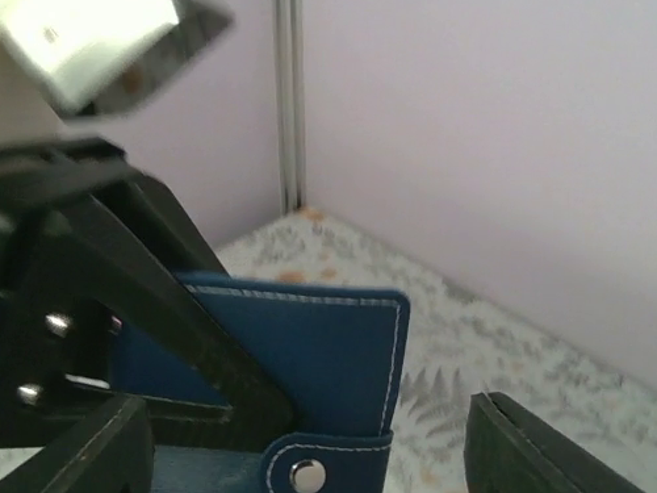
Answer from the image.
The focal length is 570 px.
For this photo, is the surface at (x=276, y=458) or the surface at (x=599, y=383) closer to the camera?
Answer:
The surface at (x=276, y=458).
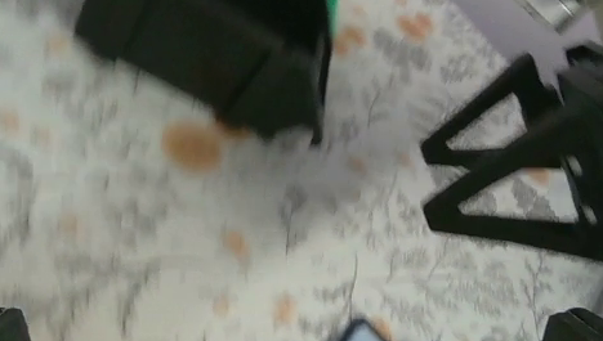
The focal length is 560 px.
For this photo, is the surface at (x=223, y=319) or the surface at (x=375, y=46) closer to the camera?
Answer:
The surface at (x=223, y=319).
